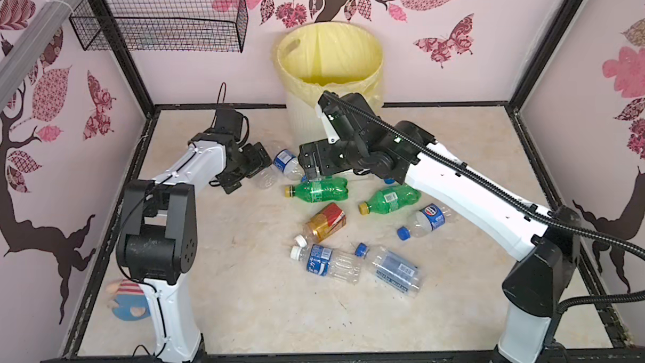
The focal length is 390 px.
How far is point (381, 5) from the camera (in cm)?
103.2
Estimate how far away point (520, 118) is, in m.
1.265
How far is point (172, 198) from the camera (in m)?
0.528
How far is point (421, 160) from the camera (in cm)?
53.0
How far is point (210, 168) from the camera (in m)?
0.677
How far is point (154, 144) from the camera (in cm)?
115.7
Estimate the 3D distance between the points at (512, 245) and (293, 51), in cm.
73.2
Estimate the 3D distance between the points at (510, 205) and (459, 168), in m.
0.077
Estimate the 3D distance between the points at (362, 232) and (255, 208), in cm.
28.2
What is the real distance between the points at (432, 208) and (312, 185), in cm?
29.8
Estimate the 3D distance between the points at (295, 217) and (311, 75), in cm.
41.0
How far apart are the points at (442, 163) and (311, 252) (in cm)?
43.9
